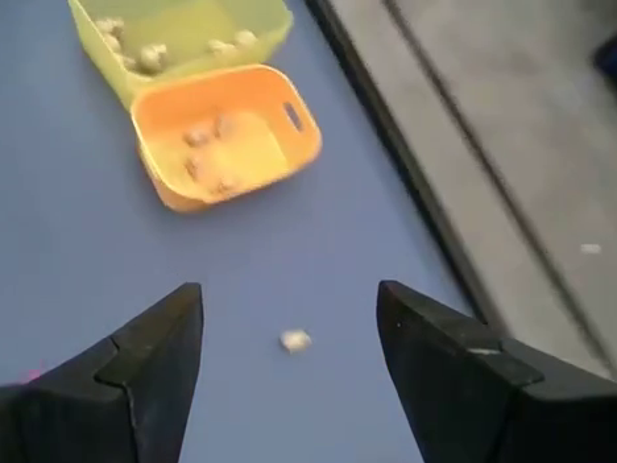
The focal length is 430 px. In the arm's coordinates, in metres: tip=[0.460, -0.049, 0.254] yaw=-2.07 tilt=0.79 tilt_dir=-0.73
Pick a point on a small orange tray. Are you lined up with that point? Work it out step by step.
Small orange tray: pixel (245, 98)
Spot straight below the gripper: (187, 383)
Error right in the image ≈ 0.039 m
Error up in the image ≈ 0.269 m
Image right, in the arm's axes = (cos(yaw), sin(yaw)) = (cos(-2.07), sin(-2.07)) = (-0.479, -0.878)
Image up, in the arm's axes = (-sin(yaw), cos(yaw)) = (0.878, -0.479)
Move = error right × image right + error up × image up = 0.039 × (-0.479, -0.878) + 0.269 × (0.878, -0.479) = (0.218, -0.163) m
Target = tip + move = (0.460, -0.049) + (0.218, -0.163) = (0.678, -0.212) m
Distance to move = √(0.218² + (-0.163)²) = 0.272 m
Lined up (within 0.02 m)? 0.272 ≥ 0.02, so no
